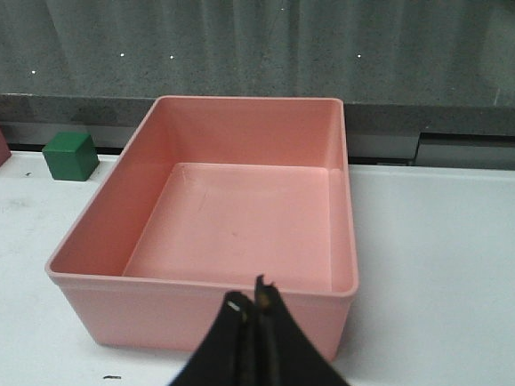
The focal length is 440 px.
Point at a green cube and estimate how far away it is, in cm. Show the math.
Position in the image: (70, 155)
Edge pixels: (70, 132), (70, 180)
Size in pixels = 180 - 132 = 48 px
True size ~ 6.6 cm
Distance = focal length * true size / size in pixels = 440 * 6.6 / 48 = 60.5 cm
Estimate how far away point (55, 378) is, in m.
0.383
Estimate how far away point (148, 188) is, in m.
0.535
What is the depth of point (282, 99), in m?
0.557
